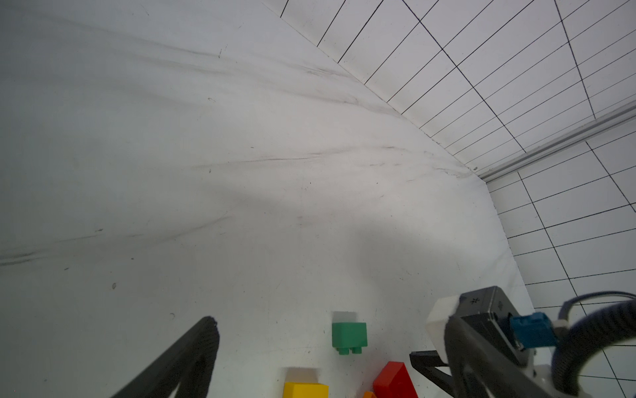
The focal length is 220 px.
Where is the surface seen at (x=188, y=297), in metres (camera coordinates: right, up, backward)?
(-0.098, -0.063, -0.154)

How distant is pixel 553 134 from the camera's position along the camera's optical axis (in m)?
0.65

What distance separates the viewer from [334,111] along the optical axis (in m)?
0.36

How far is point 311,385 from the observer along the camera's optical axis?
6.65 inches

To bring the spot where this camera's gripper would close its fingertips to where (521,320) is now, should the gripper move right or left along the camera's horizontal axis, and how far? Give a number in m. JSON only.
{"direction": "right", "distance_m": 0.140}

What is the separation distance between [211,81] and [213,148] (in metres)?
0.08

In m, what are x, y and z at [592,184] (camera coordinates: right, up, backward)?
(0.708, 0.039, -0.600)

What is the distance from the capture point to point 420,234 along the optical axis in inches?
14.99

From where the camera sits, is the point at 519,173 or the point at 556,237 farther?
the point at 519,173

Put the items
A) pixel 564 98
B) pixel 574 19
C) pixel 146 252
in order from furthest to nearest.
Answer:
pixel 564 98, pixel 574 19, pixel 146 252

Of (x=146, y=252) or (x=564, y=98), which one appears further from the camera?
(x=564, y=98)

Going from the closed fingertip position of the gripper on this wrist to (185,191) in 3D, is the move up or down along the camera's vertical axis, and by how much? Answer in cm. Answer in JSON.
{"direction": "up", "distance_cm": 5.7}

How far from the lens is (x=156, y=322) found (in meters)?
0.14

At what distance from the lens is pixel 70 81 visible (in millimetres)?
159

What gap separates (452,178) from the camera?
1.928 feet

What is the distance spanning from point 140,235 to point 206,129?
0.10 meters

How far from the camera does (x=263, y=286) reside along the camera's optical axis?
0.618 feet

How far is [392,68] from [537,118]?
0.44 meters

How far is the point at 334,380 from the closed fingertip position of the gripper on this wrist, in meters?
0.14

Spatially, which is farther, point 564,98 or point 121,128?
point 564,98

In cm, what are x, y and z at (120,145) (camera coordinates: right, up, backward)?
(-15.3, 3.8, -16.3)

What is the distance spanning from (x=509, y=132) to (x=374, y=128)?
480mm

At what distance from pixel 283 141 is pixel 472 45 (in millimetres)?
442

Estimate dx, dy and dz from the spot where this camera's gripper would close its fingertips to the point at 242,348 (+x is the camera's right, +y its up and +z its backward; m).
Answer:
(-0.064, -0.051, -0.068)

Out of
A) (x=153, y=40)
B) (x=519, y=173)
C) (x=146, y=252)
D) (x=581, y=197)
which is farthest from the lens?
(x=519, y=173)

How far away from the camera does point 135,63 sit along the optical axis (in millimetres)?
192

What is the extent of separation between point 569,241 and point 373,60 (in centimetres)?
68.8
